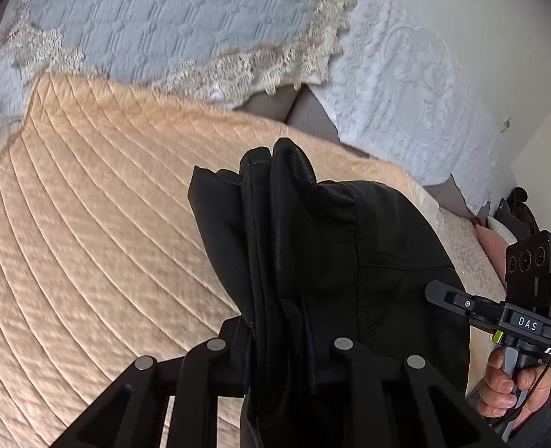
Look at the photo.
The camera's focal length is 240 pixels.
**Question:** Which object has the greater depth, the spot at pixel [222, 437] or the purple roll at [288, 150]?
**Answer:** Not in frame

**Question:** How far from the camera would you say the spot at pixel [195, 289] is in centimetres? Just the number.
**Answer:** 20.3

